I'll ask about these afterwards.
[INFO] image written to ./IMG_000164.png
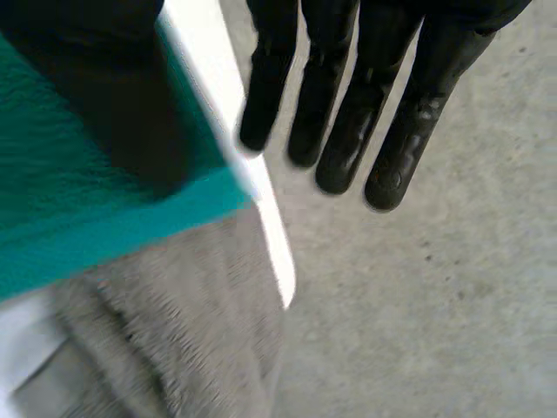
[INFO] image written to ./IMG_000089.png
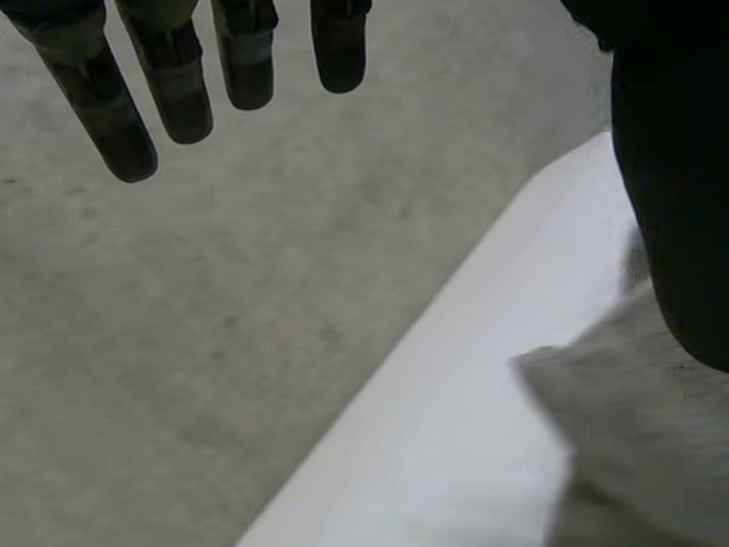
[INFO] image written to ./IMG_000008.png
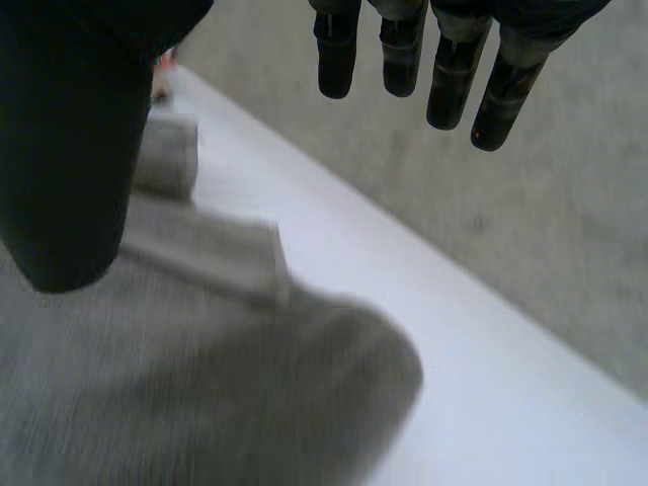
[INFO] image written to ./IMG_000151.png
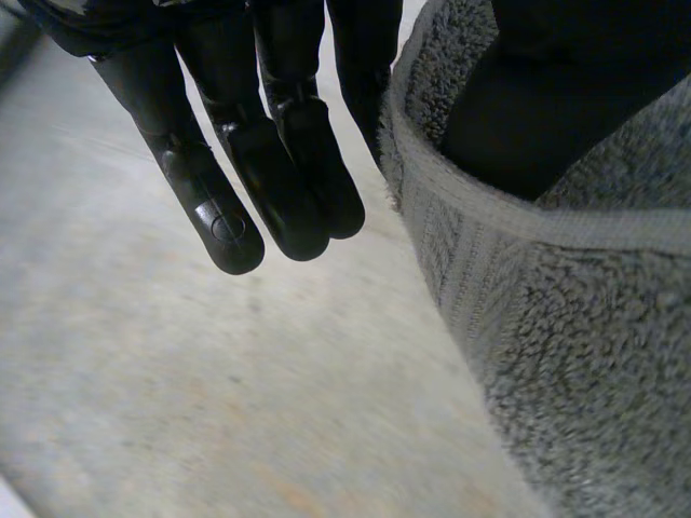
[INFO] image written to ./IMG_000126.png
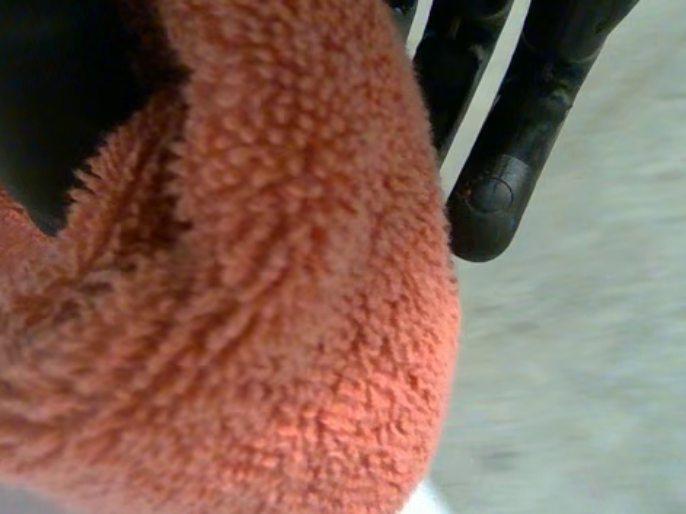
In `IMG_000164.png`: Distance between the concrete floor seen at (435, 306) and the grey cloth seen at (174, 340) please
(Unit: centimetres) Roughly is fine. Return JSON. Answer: {"answer_cm": 49}
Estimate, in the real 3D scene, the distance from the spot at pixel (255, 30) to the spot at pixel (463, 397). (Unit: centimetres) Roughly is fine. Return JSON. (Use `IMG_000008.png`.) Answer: {"answer_cm": 77}
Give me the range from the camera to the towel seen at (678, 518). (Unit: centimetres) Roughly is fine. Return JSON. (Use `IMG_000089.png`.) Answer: {"answer_cm": 22}
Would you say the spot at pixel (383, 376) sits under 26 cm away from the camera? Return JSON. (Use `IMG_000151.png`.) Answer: {"answer": false}
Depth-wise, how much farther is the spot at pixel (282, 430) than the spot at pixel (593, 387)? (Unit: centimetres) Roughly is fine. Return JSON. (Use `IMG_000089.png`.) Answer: {"answer_cm": 30}
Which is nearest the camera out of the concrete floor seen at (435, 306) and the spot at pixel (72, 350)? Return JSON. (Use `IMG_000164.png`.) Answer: {"answer": "spot at pixel (72, 350)"}
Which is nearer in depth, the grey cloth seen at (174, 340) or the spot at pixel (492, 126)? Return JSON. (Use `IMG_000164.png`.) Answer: {"answer": "grey cloth seen at (174, 340)"}
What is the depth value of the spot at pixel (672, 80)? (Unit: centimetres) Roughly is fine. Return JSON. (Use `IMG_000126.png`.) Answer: {"answer_cm": 55}
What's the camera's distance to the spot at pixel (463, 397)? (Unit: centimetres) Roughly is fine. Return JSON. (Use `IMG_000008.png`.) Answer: {"answer_cm": 31}
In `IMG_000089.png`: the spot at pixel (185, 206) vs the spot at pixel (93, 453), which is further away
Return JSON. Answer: {"answer": "spot at pixel (185, 206)"}
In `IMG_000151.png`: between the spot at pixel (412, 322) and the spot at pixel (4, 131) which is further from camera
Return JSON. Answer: {"answer": "spot at pixel (4, 131)"}
